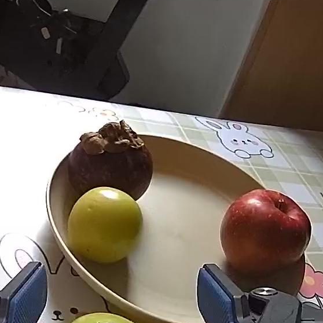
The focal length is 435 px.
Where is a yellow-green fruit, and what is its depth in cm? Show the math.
Position in the image: (105, 225)
Opposite edges: (95, 262), (113, 188)
Span in the image = √((113 - 95)² + (262 - 188)²) = 76 px
Real span ≈ 4.7 cm
Depth = focal length × real span / span in the image = 435 × 4.7 / 76 = 26.9 cm
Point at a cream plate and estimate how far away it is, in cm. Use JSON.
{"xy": [188, 242], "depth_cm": 31.5}
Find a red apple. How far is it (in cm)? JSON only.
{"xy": [266, 231], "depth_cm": 26.7}
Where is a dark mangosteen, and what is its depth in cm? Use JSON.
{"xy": [110, 161], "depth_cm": 29.1}
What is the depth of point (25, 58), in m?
1.136
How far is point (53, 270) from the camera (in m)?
0.268
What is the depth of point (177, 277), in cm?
28.7
